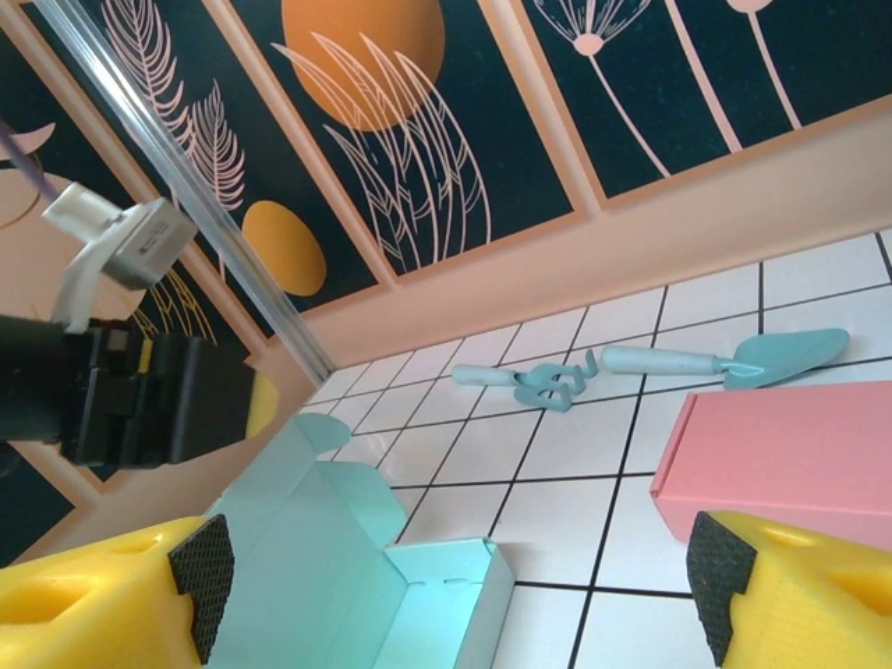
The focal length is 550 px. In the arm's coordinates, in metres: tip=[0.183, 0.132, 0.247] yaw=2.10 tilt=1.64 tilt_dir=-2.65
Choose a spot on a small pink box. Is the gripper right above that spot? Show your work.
Small pink box: pixel (797, 456)
Going straight down, the gripper lands: below the picture
Error right in the picture: about 0.116 m
Error up in the picture: about 0.189 m
Picture right, in the arm's axes = (cos(yaw), sin(yaw)) = (cos(2.10), sin(2.10)) = (-0.505, 0.863)
Picture up, in the arm's axes = (-sin(yaw), cos(yaw)) = (-0.863, -0.505)
Move = error right * picture right + error up * picture up = 0.116 * (-0.505, 0.863) + 0.189 * (-0.863, -0.505) = (-0.222, 0.005) m
New position = tip + move = (0.183, 0.132) + (-0.222, 0.005) = (-0.039, 0.137) m
Length of the move = sqrt((-0.222)^2 + 0.005^2) = 0.222 m
Lined up (within 0.02 m)? 0.222 >= 0.02, so no
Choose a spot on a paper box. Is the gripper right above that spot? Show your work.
Paper box: pixel (324, 598)
Going straight down, the gripper lands: below the picture
Error right in the picture: about -0.191 m
Error up in the picture: about 0.206 m
Picture right, in the arm's axes = (cos(yaw), sin(yaw)) = (cos(2.10), sin(2.10)) = (-0.505, 0.863)
Picture up, in the arm's axes = (-sin(yaw), cos(yaw)) = (-0.863, -0.505)
Move = error right * picture right + error up * picture up = -0.191 * (-0.505, 0.863) + 0.206 * (-0.863, -0.505) = (-0.081, -0.269) m
New position = tip + move = (0.183, 0.132) + (-0.081, -0.269) = (0.102, -0.137) m
Length of the move = sqrt((-0.081)^2 + (-0.269)^2) = 0.281 m
Lined up (within 0.02 m)? 0.281 >= 0.02, so no
